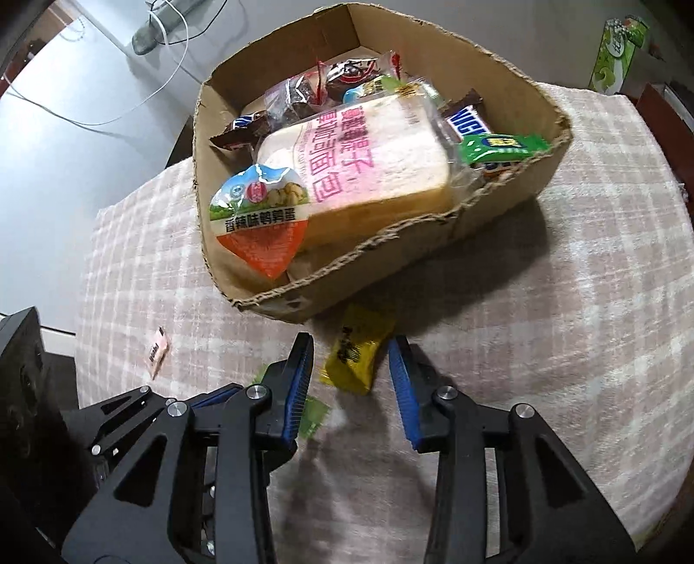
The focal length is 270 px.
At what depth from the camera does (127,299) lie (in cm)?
21.9

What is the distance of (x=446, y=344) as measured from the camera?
12.4 cm

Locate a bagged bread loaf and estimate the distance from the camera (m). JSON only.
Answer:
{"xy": [369, 174], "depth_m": 0.107}

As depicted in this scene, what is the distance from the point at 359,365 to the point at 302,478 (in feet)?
0.269

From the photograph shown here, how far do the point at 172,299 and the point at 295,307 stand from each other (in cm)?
15.7

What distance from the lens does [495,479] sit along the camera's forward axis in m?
0.091

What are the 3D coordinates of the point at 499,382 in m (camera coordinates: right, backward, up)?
(0.075, -0.110, -0.054)

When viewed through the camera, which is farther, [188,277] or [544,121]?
[188,277]

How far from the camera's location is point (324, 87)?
0.167m

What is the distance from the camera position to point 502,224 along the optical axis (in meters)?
0.130

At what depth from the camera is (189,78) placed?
17.48 inches

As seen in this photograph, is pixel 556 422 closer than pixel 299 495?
Yes

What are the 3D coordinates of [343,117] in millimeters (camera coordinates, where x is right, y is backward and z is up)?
(-3, -131, 87)

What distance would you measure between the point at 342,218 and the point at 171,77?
715 mm

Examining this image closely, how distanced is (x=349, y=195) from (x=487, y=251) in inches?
3.13

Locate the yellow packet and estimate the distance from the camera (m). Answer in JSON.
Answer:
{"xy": [356, 352], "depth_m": 0.131}

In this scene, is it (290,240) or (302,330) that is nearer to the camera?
(290,240)

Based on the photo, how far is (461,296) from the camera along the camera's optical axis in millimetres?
128

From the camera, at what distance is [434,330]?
0.128 m

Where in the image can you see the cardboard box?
(499, 208)
